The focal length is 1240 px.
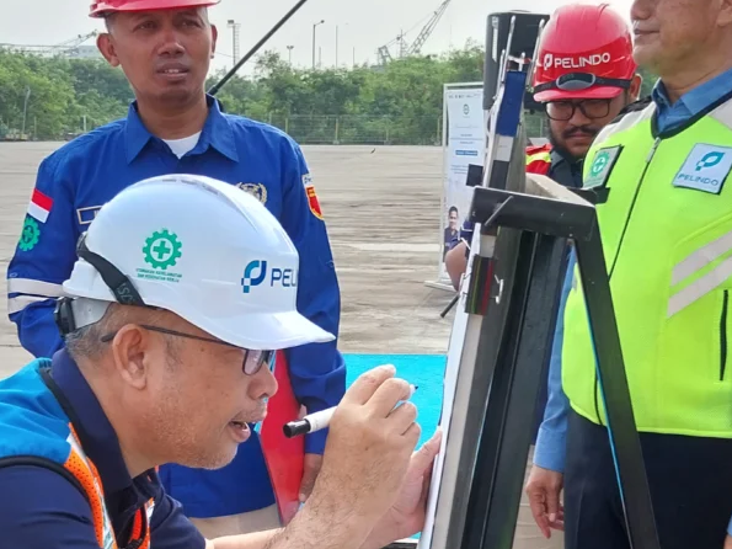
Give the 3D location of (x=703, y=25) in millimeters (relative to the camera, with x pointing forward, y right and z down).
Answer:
(2378, 637, -470)

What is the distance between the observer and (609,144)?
256cm

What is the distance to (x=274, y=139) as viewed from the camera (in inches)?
115

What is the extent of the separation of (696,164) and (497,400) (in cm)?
83

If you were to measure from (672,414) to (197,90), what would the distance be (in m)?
1.34

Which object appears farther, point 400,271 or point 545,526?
point 400,271

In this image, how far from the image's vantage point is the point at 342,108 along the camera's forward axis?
67.0 metres

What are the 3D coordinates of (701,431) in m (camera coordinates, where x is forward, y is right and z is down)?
(2.26, 0.61, 0.29)

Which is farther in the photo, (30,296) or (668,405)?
(30,296)

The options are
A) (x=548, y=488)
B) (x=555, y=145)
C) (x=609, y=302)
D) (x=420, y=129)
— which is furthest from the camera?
(x=420, y=129)

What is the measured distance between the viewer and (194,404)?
5.34 feet

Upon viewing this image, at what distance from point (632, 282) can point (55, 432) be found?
3.94 ft

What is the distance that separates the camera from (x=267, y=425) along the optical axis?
2753 mm

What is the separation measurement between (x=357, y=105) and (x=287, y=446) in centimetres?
6532

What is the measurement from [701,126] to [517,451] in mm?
943

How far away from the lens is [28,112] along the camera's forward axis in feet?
225

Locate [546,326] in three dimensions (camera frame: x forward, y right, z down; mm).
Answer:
(1662, 242, 70)

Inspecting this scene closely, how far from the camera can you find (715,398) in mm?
2252

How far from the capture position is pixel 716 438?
7.42ft

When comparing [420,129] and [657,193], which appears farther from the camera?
[420,129]

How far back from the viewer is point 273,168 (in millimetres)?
2889

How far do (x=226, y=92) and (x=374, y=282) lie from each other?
56737mm

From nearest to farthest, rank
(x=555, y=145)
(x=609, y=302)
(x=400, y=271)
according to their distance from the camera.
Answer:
(x=609, y=302) < (x=555, y=145) < (x=400, y=271)
